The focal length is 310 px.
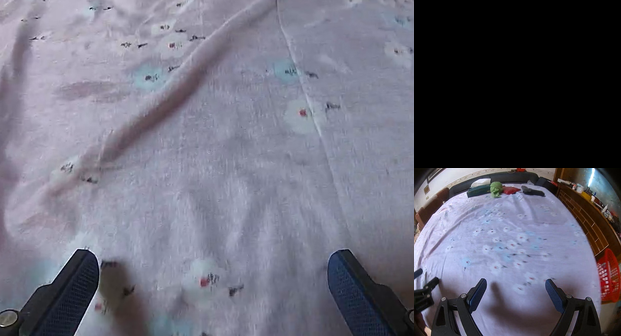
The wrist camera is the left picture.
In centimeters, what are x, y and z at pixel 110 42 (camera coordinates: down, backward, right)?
(-8.6, -19.3, -6.7)

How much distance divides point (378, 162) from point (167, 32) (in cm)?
15.2

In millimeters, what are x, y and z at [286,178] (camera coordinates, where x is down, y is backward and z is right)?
(5, -136, 36)

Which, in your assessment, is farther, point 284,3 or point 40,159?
point 284,3

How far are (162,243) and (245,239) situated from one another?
0.03 m

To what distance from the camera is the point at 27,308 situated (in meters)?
0.07

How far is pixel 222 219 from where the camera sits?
0.13 meters

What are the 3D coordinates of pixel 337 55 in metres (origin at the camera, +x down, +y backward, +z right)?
(-0.070, -0.171, 0.081)

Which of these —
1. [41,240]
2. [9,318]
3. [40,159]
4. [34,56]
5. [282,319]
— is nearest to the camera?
[9,318]

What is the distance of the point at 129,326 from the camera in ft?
0.36

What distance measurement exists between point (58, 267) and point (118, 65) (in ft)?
0.41

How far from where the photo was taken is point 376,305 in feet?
0.24

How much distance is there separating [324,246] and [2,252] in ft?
0.48

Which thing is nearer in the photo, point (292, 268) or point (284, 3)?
point (292, 268)

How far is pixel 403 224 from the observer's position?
120 millimetres

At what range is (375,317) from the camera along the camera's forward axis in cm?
6.9

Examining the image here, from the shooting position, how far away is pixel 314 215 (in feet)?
0.41

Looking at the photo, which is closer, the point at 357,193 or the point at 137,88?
the point at 357,193

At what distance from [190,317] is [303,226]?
0.06 metres

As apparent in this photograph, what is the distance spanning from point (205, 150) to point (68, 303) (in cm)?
9.0

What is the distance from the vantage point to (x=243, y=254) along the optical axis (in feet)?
0.40

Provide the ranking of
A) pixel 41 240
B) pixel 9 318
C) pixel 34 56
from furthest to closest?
pixel 34 56
pixel 41 240
pixel 9 318

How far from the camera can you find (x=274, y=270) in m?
0.12
